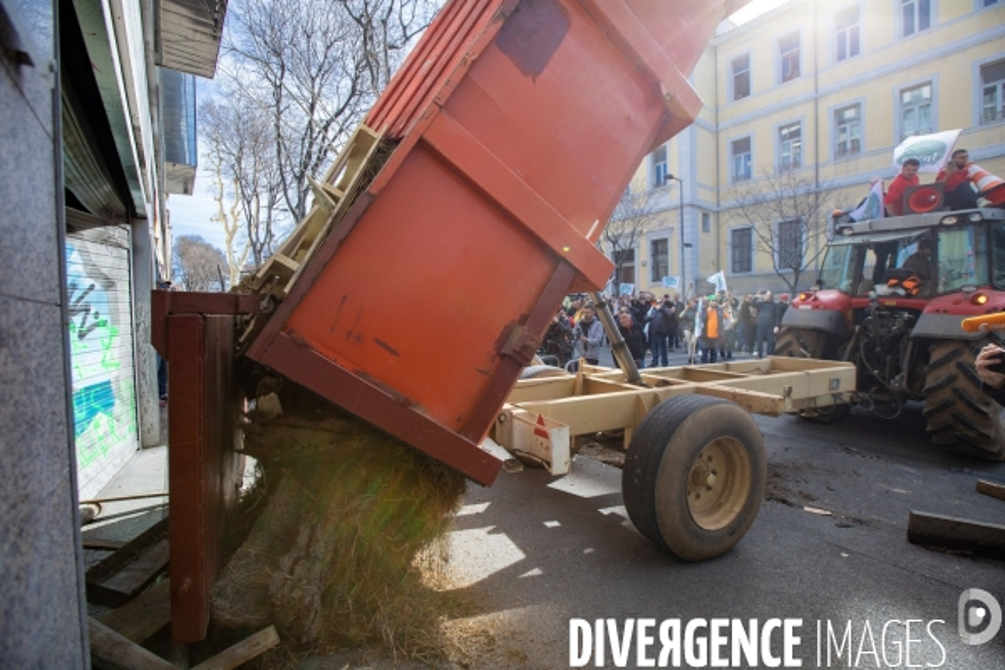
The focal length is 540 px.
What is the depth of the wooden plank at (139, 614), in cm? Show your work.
Opposite edges: (100, 621), (169, 579)
Physical span ~ 34.2 cm
Span in the image = sqrt((169 - 100)**2 + (621 - 579)**2) = 81 px
Distance = focal length * physical span / span in the image = 540 * 34.2 / 81 = 228.0 cm
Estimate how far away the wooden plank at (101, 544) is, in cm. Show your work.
Opposite edges: (82, 539), (126, 543)
Physical span ~ 26.0 cm
Span in the image = sqrt((126 - 82)**2 + (543 - 539)**2) = 44 px
Distance = focal length * physical span / span in the image = 540 * 26.0 / 44 = 319.1 cm
